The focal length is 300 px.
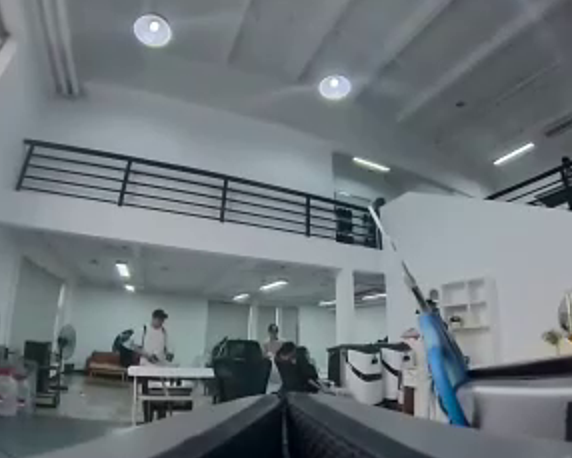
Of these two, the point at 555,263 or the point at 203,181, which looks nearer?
the point at 555,263

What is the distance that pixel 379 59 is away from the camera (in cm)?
506.9

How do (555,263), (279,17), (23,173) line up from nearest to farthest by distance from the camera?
(555,263), (23,173), (279,17)

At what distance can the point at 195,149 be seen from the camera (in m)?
4.647

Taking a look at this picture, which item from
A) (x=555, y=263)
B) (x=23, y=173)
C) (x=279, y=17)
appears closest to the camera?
(x=555, y=263)

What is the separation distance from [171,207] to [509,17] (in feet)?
21.064

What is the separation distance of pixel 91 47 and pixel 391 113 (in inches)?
238.53

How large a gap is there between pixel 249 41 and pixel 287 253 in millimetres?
3703

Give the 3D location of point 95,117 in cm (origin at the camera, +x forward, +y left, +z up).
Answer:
(412.9, 299.5, 179.3)

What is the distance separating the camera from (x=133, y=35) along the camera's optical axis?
4.191m

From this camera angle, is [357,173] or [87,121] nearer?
[87,121]

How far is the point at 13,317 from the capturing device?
12.053ft

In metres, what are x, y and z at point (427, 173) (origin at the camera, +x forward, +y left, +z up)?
(6.710, -3.315, 1.330)

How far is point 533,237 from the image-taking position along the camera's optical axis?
304.5 cm

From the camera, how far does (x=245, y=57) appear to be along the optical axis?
16.601ft

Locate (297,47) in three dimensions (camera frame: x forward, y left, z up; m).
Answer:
(4.888, -0.207, 3.220)

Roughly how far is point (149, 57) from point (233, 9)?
69.10 inches

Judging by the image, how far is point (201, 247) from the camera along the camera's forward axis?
407.1 cm

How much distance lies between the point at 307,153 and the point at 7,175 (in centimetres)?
484.4

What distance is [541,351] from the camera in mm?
2659

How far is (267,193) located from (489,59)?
4931 millimetres

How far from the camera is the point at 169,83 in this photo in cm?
472.8

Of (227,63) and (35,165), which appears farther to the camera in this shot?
(227,63)
